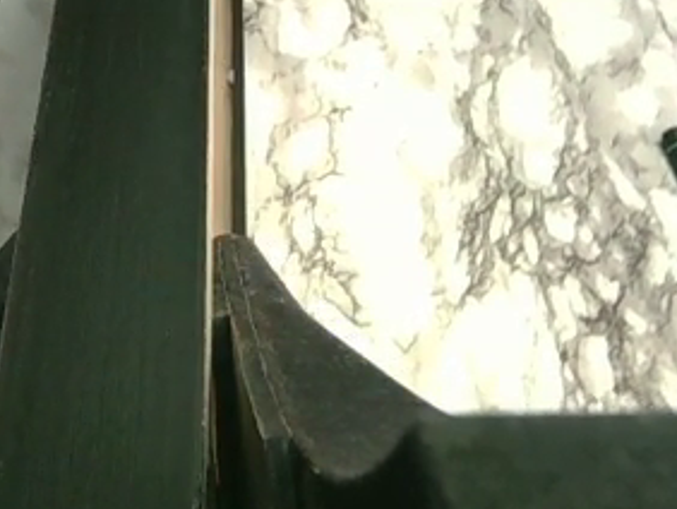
### Out of the point at [390, 6] and the point at [572, 330], which one is the farther away?
a: the point at [572, 330]
b: the point at [390, 6]
b

### distance from camera to the point at [598, 262]?
a: 44.2 in
b: 12.7 in
c: 82.4 in
d: 23.7 in
d

### What distance is the point at [154, 207] from the camera at?
a: 32.1 in
b: 15.8 in
c: 7.8 in
d: 3.9 in
d

### I'd like the distance from the camera to the point at [591, 97].
a: 49.1 in
b: 27.0 in
b

